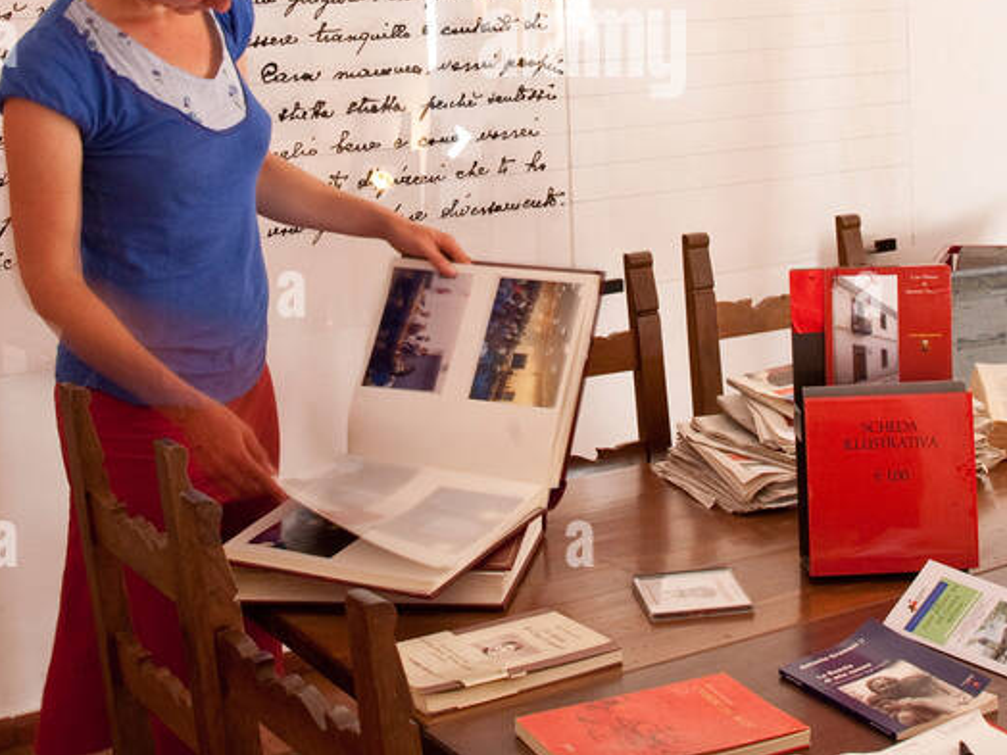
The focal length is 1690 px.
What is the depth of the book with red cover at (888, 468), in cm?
197.9
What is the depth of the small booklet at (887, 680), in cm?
167.3
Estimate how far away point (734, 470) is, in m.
2.348
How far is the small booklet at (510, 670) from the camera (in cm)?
173.5
